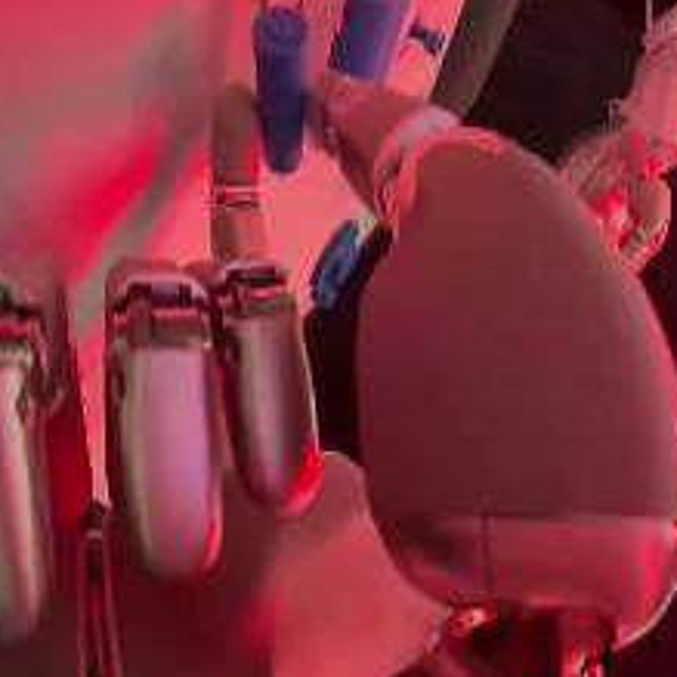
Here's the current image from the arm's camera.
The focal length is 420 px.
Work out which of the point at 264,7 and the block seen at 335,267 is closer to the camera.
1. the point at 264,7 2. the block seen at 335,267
1. the point at 264,7
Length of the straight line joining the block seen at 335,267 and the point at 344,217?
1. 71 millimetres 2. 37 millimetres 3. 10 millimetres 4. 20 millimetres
2. 37 millimetres
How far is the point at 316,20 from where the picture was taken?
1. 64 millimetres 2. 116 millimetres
2. 116 millimetres
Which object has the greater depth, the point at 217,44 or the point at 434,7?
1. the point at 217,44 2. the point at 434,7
2. the point at 434,7
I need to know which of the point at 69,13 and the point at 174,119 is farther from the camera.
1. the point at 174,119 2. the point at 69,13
1. the point at 174,119
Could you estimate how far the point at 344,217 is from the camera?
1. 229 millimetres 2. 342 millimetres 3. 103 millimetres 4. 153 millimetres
2. 342 millimetres
